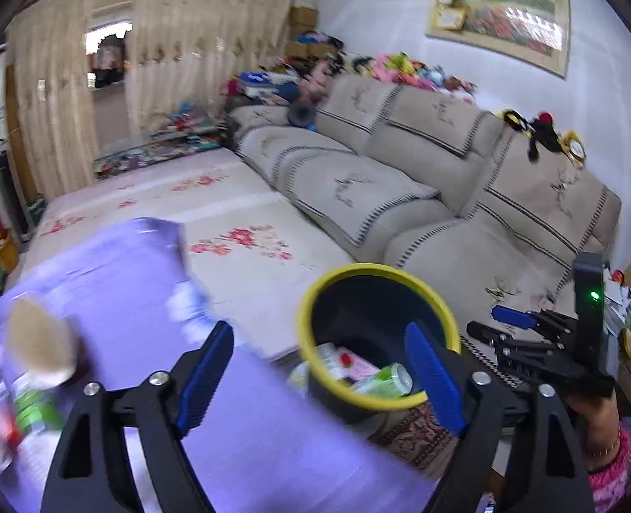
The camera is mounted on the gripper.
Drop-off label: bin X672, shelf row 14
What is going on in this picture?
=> Black grippers with blue pads are held near a purple-covered surface and a waste bin, in a room with a grey sofa, a floral bedspread and many stuffed toys.
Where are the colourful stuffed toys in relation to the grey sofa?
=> The stuffed toys are lined up along the top of the sofa's back.
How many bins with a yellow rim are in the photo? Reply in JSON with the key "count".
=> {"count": 1}
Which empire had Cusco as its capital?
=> The Inca Empire
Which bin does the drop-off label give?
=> The label gives bin X672.
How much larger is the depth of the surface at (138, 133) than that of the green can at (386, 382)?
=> 1562 millimetres.
